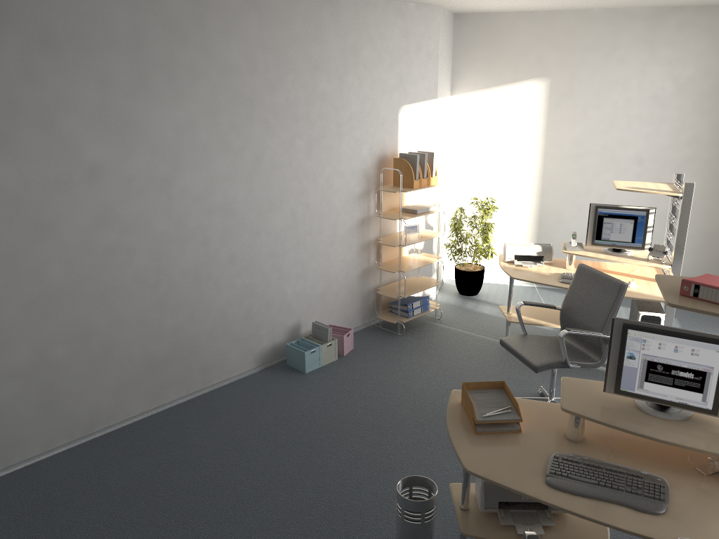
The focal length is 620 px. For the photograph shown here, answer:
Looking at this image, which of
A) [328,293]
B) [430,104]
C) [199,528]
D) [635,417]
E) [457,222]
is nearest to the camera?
[635,417]

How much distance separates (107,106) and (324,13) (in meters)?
1.97

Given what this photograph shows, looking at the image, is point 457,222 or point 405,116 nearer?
point 405,116

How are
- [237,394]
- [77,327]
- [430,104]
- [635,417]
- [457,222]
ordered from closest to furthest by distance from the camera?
[635,417] → [77,327] → [237,394] → [430,104] → [457,222]

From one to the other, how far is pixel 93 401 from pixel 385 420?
2014mm

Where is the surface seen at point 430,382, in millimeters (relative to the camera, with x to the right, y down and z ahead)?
(574, 908, 5019)

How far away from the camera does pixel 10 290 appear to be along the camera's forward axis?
146 inches

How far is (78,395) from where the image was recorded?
13.6 feet

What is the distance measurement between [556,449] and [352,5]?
3.93m

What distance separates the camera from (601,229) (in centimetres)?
533

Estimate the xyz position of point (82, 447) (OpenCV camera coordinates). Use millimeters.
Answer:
(-1851, 1189, 4161)

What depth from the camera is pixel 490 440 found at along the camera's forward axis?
2916mm

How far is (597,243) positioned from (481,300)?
1.71 metres

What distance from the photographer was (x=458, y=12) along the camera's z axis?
21.7ft

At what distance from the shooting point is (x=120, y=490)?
372 cm

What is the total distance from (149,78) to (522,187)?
4.35 metres

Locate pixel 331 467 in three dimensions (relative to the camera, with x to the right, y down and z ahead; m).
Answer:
(-0.18, 1.25, 3.93)

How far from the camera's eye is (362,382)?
5.02 metres

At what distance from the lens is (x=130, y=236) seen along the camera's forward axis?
419 cm

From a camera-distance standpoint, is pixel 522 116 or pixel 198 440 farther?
pixel 522 116

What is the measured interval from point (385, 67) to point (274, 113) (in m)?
1.33

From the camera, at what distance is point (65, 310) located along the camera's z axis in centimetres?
397

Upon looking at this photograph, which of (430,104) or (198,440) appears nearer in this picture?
(198,440)
